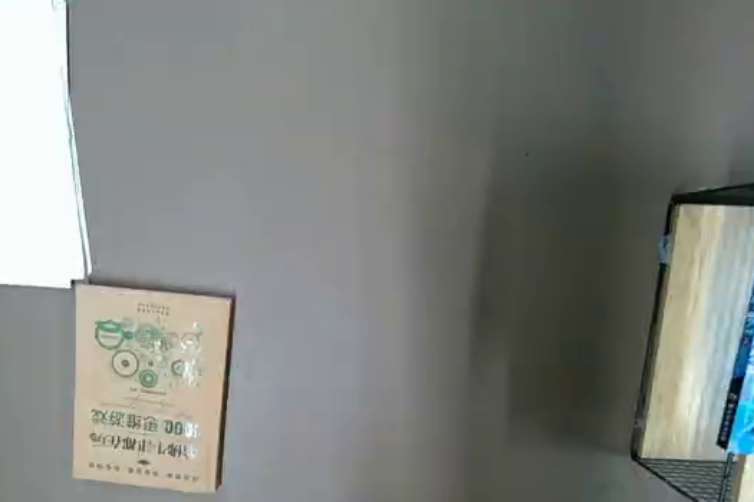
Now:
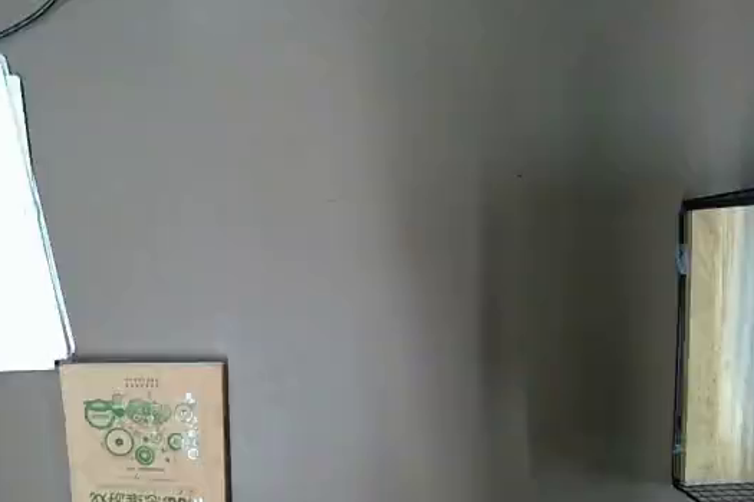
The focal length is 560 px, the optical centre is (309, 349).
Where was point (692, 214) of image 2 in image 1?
[680, 208]
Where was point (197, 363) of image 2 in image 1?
[207, 296]
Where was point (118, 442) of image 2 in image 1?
[124, 363]
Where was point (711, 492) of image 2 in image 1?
[665, 466]
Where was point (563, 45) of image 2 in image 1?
[582, 35]
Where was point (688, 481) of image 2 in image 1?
[645, 454]
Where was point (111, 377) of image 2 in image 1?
[124, 301]
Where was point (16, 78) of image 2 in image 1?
[62, 2]
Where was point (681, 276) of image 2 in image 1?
[662, 264]
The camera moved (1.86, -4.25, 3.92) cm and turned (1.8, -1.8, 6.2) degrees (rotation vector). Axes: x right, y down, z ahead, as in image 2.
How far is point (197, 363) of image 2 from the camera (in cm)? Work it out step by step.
In image 1: (207, 296)
Lens distortion: small
Without the rotation = (207, 296) rotated by (-1.8, 1.8, -6.2) degrees = (221, 324)
Parallax in y = 324 − 363 = -39 px
Pixels from centre = 324 − 349 = -25 px
Depth = (focal length × move down − pixels from centre × move ahead) ÷ parallax = (560 × (-4.25) − (-25) × 3.92) ÷ (-39) = (-2380 − (-98)) ÷ (-39) = -2282 ÷ (-39) = 58.5 cm
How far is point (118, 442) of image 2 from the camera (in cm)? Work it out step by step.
In image 1: (124, 363)
Lens distortion: small
Without the rotation = (124, 363) rotated by (-1.8, 1.8, -6.2) degrees = (146, 399)
Parallax in y = 399 − 442 = -43 px
Pixels from centre = 399 − 349 = 50 px
Depth = (focal length × move down − pixels from centre × move ahead) ÷ parallax = (560 × (-4.25) − 50 × 3.92) ÷ (-43) = (-2380 − 196) ÷ (-43) = -2576 ÷ (-43) = 59.9 cm
